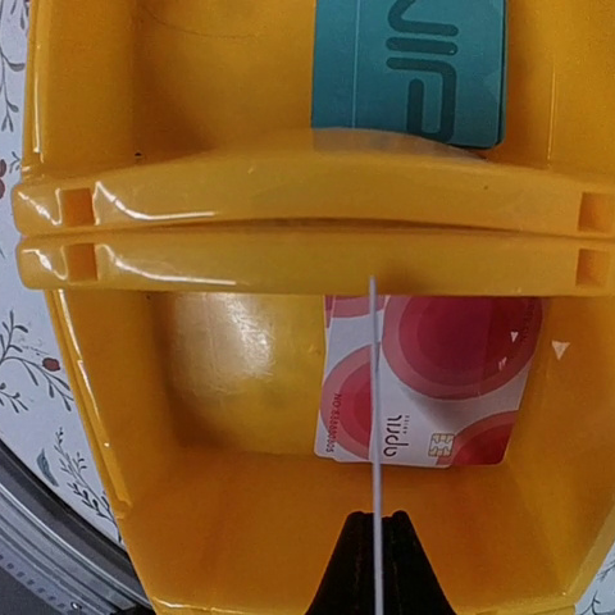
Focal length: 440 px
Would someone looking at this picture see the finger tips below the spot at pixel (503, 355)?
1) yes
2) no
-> 1)
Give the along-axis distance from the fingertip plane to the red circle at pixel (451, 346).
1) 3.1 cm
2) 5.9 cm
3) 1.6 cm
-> 2)
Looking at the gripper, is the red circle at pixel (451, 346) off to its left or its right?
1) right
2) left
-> 1)
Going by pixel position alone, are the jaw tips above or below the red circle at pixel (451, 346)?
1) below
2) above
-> 1)
